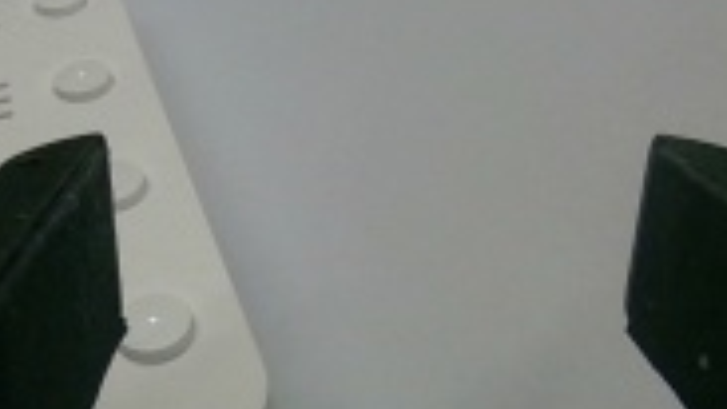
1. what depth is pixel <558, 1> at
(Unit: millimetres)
The camera is 301 mm from pixel <558, 1>.
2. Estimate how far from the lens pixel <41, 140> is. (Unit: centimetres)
About 20 cm from the camera.
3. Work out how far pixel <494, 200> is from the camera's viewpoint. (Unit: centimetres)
23 cm.
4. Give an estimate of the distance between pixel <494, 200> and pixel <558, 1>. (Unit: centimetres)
Roughly 10 cm.
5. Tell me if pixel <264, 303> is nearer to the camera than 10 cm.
no
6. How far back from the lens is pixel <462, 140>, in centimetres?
Approximately 25 cm.
